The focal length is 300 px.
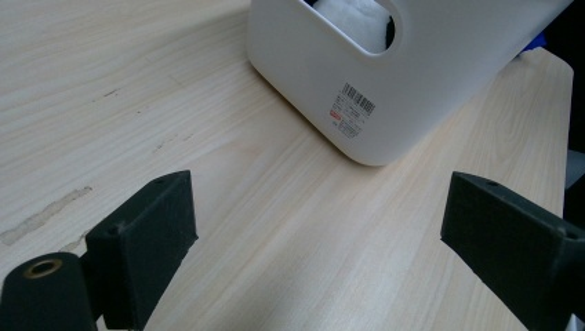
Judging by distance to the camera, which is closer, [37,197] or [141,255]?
[141,255]

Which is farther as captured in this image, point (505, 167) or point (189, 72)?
point (505, 167)

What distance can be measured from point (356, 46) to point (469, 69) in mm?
64

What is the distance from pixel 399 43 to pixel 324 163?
0.101 meters

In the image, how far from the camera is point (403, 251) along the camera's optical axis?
0.677 feet

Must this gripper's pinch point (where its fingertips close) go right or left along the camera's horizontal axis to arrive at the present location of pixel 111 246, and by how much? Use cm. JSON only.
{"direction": "left", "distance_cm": 4.7}

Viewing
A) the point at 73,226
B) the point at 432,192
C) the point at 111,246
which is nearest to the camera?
the point at 111,246

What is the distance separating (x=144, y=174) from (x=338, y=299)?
0.464ft

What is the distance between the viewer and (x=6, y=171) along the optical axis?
6.56 inches

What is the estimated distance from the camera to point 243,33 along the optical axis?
0.296 m

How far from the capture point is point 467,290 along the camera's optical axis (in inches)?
7.98

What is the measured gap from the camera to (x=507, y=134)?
0.324 meters

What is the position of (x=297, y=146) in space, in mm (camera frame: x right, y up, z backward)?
(4, 15, -233)

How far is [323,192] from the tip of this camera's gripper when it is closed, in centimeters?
10.4

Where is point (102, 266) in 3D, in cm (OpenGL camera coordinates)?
(-4.0, -2.1, -6.2)

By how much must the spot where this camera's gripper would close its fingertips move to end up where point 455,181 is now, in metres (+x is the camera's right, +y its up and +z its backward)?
(0.041, 0.003, 0.022)

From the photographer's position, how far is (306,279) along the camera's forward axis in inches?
7.00

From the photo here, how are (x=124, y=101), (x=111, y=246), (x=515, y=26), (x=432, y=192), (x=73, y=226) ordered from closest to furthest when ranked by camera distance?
(x=111, y=246) → (x=515, y=26) → (x=73, y=226) → (x=124, y=101) → (x=432, y=192)

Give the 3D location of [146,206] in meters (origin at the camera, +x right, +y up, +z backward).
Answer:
(-0.035, -0.010, -0.072)

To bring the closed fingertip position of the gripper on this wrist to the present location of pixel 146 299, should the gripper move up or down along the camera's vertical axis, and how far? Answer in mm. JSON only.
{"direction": "down", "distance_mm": 24}

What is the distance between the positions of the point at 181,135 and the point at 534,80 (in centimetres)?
47.8

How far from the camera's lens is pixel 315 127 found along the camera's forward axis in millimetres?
251

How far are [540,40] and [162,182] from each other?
0.548 m

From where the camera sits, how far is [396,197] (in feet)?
0.762

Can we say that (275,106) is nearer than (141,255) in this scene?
No

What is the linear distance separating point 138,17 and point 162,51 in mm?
50

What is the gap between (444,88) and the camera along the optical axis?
16.7cm
